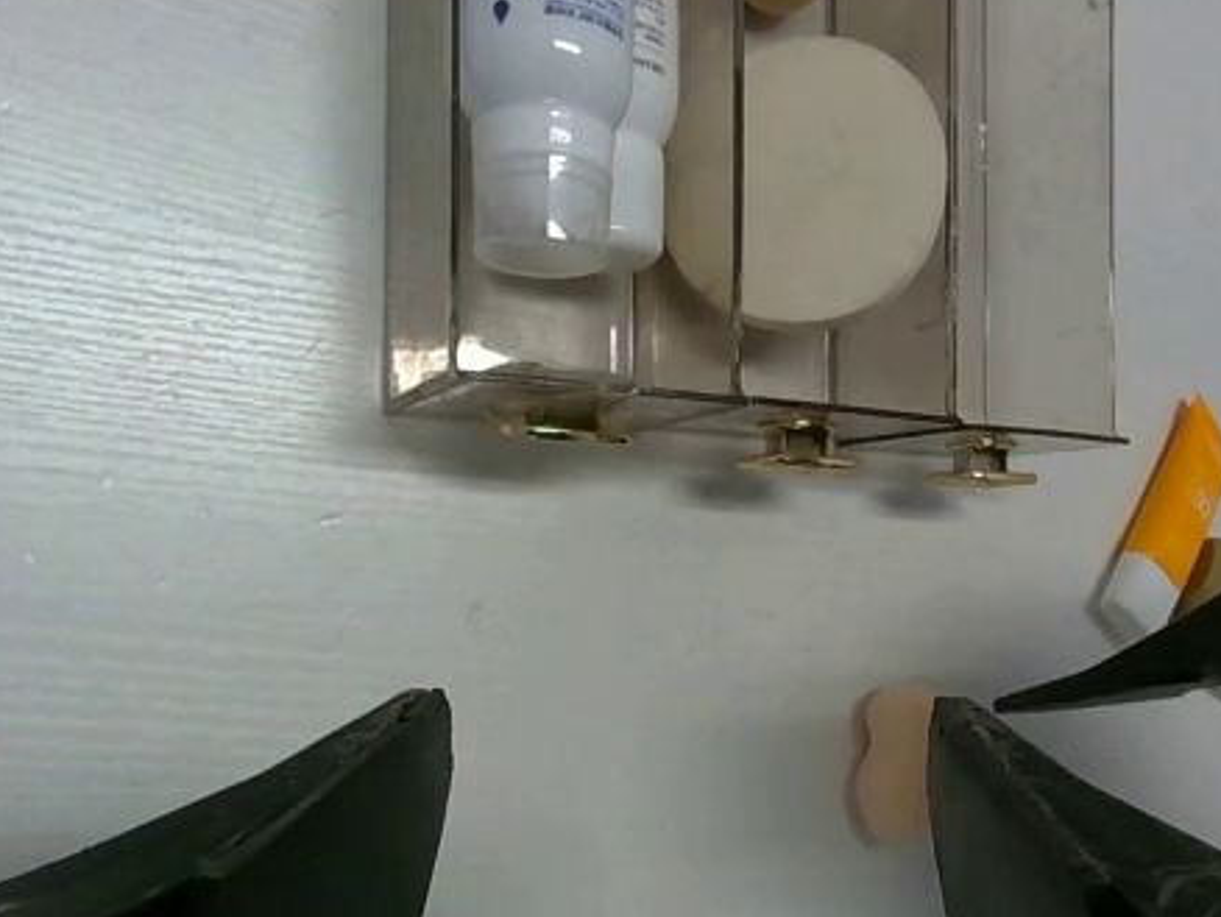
Turn this picture through a full turn: is the orange-white tube at (1175, 517) then on the left or right of it? Answer: Right.
If a grasp were aimed at the exact centre of this view, on which side of the orange-white tube at (1175, 517) would the gripper close, left or right? Answer: Left.
